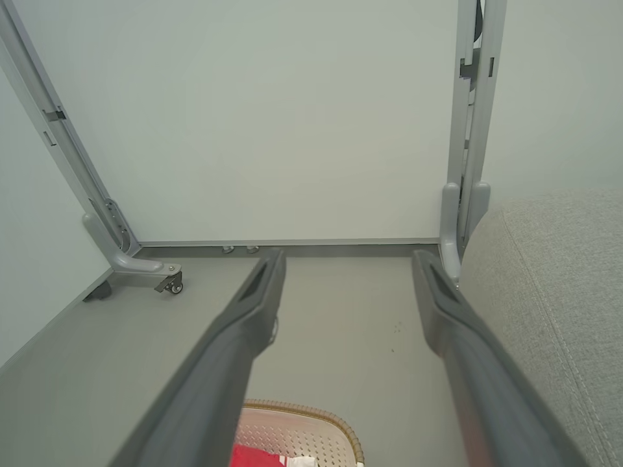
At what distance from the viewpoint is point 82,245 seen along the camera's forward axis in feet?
2.861

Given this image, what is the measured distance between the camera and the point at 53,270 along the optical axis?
80.5cm

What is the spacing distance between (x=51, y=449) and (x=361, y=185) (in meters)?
0.842

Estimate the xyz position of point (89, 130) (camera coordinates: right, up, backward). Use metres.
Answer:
(-0.587, 0.273, -0.873)

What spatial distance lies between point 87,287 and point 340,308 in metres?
0.681

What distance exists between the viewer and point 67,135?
2.842 ft

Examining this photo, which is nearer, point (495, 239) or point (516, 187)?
point (495, 239)

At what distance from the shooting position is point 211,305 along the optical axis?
875 mm

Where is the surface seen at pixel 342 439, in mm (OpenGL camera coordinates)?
(41, -270, -413)

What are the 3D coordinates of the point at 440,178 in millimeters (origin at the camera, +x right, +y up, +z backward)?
(309, 132, -737)

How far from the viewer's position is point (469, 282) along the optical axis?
471mm

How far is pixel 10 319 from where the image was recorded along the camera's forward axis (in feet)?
2.357

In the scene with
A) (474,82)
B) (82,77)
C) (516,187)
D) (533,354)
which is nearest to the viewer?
(533,354)

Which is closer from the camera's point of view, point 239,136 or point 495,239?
point 495,239

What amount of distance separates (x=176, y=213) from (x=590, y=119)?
41.23 inches

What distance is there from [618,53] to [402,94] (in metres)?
0.401

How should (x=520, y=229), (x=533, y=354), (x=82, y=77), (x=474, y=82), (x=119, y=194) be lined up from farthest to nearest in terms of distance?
(x=119, y=194)
(x=82, y=77)
(x=474, y=82)
(x=520, y=229)
(x=533, y=354)

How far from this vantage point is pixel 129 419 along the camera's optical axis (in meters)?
0.641

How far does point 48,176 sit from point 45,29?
33.7 cm

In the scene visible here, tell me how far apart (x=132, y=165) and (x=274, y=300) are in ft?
3.159

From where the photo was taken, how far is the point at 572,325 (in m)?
0.268

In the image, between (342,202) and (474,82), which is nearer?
(474,82)

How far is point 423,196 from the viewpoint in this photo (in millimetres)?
773
